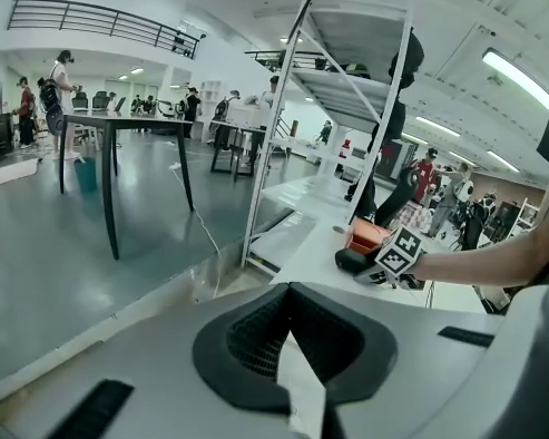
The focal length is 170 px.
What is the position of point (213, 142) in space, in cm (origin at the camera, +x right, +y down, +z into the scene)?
(-170.7, -210.0, 420.2)

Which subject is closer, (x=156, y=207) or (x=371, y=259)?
(x=371, y=259)

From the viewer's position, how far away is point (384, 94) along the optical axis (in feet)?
2.063

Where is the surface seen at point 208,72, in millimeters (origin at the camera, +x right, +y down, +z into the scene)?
(-2003, -4237, 3726)

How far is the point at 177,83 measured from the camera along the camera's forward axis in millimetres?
3792

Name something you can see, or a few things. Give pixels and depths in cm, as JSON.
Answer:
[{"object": "case", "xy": [356, 259], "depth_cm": 45.6}]

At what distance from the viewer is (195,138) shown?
438.8cm

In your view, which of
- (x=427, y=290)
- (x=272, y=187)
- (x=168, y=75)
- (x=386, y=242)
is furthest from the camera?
(x=168, y=75)

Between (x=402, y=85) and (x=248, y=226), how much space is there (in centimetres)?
147.7

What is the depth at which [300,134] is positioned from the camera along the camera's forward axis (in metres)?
5.120

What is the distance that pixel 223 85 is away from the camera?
3.796m

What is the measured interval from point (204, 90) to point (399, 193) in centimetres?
542.4

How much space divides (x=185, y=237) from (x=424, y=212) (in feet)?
9.967

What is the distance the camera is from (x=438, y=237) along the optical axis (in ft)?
9.424

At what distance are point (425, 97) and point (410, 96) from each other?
1.405ft

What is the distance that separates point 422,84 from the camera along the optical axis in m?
1.859

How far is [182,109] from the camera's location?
376.8 centimetres

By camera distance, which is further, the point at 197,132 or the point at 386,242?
the point at 197,132
